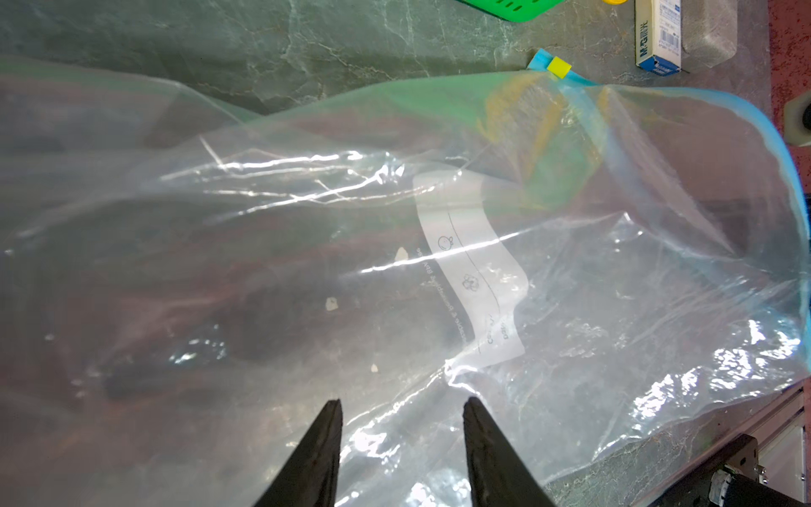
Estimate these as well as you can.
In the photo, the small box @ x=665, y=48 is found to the right of the gripper.
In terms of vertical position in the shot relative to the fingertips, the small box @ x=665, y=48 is further up.
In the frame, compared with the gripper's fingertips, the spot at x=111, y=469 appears lower.
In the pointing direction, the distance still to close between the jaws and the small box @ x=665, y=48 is 26 centimetres.
